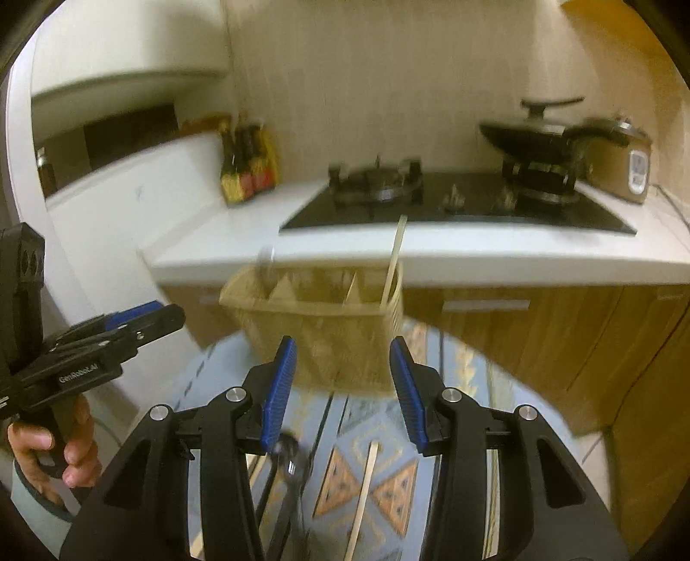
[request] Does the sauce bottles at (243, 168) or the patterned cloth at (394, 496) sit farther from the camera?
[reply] The more distant is the sauce bottles.
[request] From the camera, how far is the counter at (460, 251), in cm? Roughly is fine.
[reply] It's roughly 32 cm from the lens.
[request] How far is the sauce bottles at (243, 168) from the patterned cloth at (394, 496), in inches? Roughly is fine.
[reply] approx 33 in
